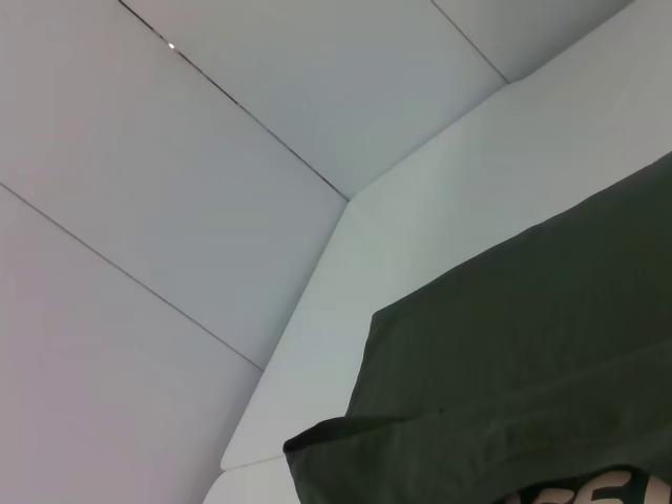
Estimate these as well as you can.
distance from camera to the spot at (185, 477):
0.914 meters
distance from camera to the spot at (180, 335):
0.969 meters
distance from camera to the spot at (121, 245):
0.952 meters
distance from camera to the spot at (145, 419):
0.903 meters
